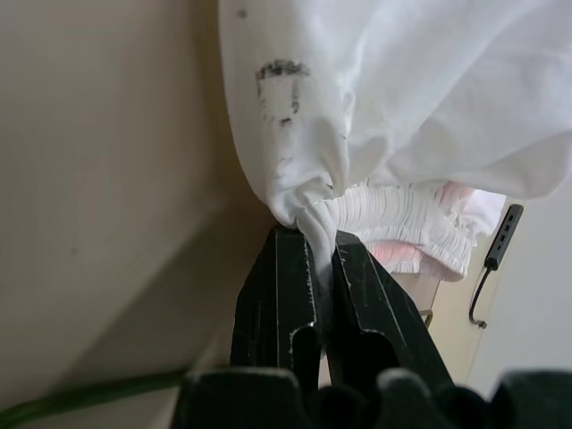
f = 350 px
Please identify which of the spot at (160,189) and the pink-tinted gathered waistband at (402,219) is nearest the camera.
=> the spot at (160,189)
